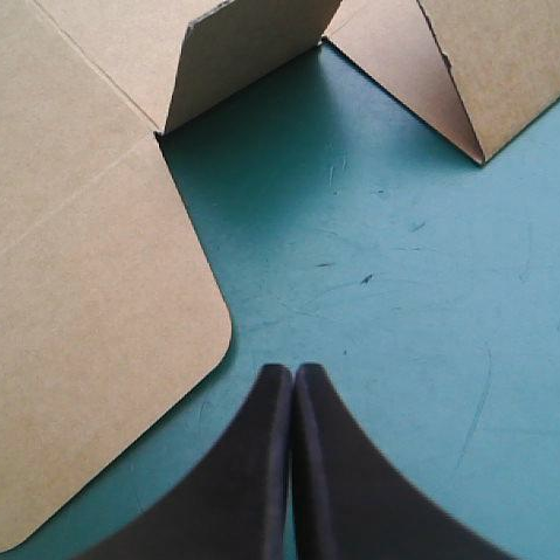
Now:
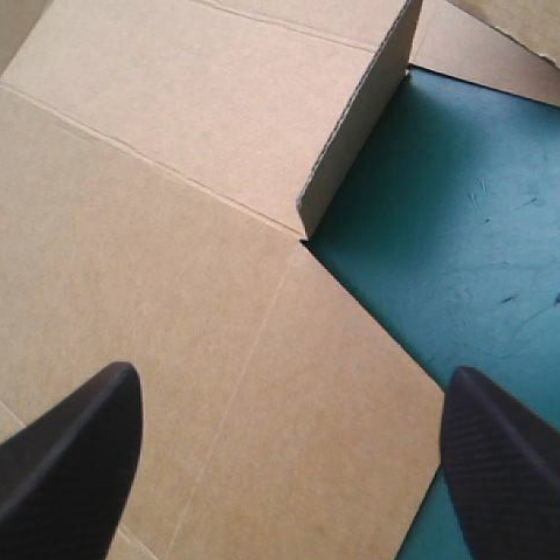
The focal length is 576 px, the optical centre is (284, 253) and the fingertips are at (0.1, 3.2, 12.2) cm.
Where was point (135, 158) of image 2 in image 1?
out of view
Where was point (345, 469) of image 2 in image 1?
[90, 366]
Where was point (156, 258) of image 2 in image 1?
out of view
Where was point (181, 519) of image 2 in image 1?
out of view
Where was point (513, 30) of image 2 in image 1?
[434, 16]
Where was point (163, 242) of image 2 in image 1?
out of view
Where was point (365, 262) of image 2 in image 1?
[209, 185]
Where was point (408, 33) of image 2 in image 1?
out of view
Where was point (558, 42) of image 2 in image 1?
[461, 53]
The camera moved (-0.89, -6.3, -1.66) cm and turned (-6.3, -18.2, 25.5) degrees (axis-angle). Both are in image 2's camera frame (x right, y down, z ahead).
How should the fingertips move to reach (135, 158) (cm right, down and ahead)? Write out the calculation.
In image 1: out of view, so can't triangulate
Estimated depth ~ 34.5 cm
Right of the camera = (x - centre x) * depth / focal length = (135 - 284) * 34.5 / 576 = -8.9 cm
Down from the camera = (y - centre y) * depth / focal length = (158 - 253) * 34.5 / 576 = -5.7 cm
From the fingertips = (right, down, depth) - fingertips = (-8.9, -5.7, 34.5) - (0.1, 3.2, 12.2) = (-9.0, -8.9, 22.3) cm
Between the fingers? no
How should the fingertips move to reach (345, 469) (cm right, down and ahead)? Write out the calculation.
In image 1: (90, 366)
Lens distortion: small
Without the rotation = (90, 366) rotated by (6.3, 18.2, -25.5) degrees = (325, 329)
Disparity in y = 329 - 469 = -140 px
Pixels from centre = 329 - 253 = 76 px
Depth = (focal length * move down - pixels from centre * move ahead) / disparity = (576 * (-6.3) - 76 * (-1.66)) / (-140) = (-3628.8 - (-126.16)) / (-140) = -3502.64 / (-140) = 25.0 cm
Right of the camera = (x - centre x) * depth / focal length = (345 - 284) * 25.0 / 576 = 2.6 cm
Down from the camera = (y - centre y) * depth / focal length = (469 - 253) * 25.0 / 576 = 9.4 cm
From the fingertips = (right, down, depth) - fingertips = (2.6, 9.4, 25.0) - (0.1, 3.2, 12.2) = (2.5, 6.2, 12.8) cm
Between the fingers? no
